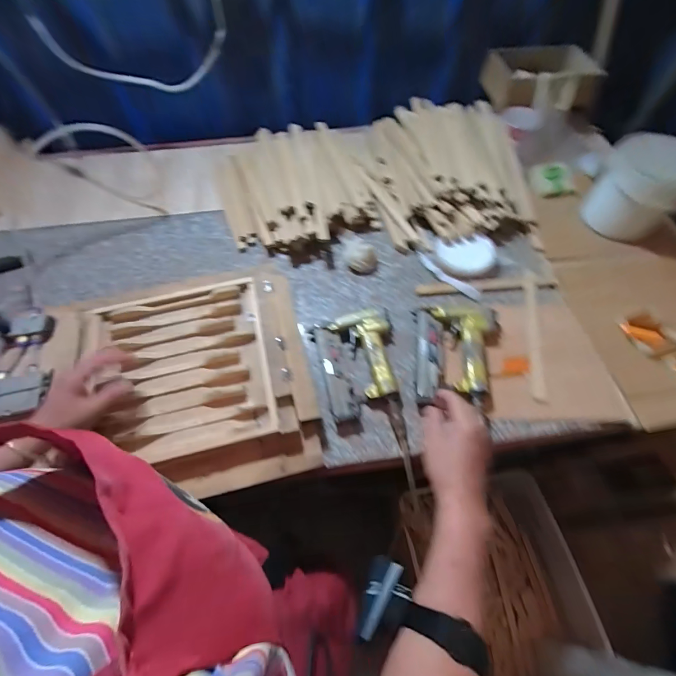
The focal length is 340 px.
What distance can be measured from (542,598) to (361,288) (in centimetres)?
100.7

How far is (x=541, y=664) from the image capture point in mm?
904

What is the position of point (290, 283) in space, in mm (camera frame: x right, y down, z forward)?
(-98, -113, 705)

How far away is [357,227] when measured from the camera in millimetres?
748

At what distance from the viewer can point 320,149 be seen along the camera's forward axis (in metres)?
0.880

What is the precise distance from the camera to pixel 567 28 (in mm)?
846

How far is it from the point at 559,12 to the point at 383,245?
70.7 cm

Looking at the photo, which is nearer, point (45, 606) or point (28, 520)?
point (45, 606)

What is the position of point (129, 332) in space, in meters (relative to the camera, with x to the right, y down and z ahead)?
(-0.361, -0.010, 0.591)

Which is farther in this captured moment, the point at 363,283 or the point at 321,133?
the point at 321,133

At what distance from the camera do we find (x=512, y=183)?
731mm

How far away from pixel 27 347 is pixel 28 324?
0.127ft

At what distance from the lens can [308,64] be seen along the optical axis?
0.833 metres

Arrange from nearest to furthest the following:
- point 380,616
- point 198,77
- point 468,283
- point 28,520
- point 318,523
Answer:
point 28,520, point 380,616, point 468,283, point 198,77, point 318,523

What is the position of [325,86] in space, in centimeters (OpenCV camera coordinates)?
(-3.3, -68.5, 92.7)

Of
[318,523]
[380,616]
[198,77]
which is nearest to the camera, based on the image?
[380,616]

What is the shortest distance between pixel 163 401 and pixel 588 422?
681mm

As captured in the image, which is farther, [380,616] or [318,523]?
[318,523]

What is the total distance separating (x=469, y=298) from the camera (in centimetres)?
67.0

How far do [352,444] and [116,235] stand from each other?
68.7 centimetres

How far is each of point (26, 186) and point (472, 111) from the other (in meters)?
1.069

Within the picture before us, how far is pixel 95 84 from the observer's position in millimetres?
769

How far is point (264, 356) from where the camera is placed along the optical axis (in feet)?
1.820
